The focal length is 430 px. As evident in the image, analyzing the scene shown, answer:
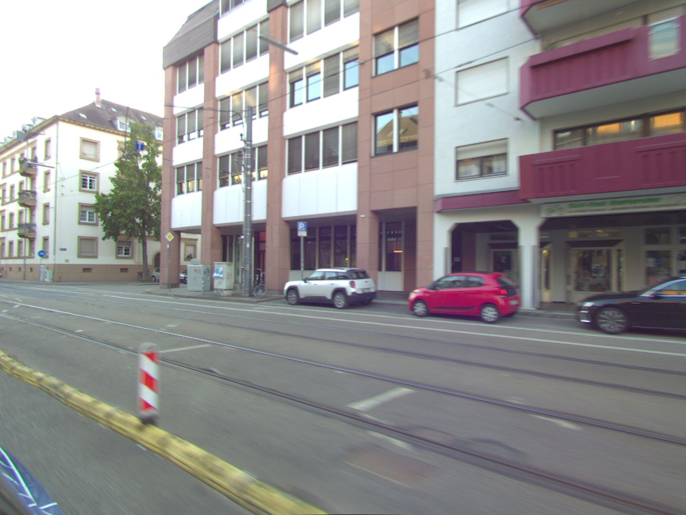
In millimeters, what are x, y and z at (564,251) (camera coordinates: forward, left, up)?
(16852, -8857, 237)

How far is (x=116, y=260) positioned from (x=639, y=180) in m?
46.2

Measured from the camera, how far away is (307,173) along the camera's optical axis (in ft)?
69.1

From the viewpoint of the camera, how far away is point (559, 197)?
484 inches

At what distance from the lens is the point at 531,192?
12707 mm

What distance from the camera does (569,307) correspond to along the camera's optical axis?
627 inches

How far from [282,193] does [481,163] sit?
10.2 m

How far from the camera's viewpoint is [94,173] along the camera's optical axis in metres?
43.3

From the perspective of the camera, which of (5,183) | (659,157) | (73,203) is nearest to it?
(659,157)

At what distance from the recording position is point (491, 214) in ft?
48.6

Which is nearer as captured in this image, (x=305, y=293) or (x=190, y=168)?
(x=305, y=293)

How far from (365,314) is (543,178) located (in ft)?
23.5

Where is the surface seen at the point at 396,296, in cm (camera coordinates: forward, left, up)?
(2151, -273, -191)

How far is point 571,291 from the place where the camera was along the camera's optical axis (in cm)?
1648

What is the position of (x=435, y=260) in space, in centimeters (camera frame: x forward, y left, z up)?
(1608, -351, -10)

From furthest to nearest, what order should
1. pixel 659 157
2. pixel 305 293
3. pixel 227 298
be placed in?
pixel 227 298 → pixel 305 293 → pixel 659 157

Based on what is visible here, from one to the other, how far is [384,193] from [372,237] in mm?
1863

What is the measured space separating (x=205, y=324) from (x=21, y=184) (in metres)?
50.2

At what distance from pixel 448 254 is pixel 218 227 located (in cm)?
1486

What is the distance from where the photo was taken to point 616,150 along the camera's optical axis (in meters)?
11.2

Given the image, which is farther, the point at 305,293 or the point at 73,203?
the point at 73,203

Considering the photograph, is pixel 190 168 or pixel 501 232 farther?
pixel 190 168

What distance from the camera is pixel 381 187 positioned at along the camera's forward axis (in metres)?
17.8
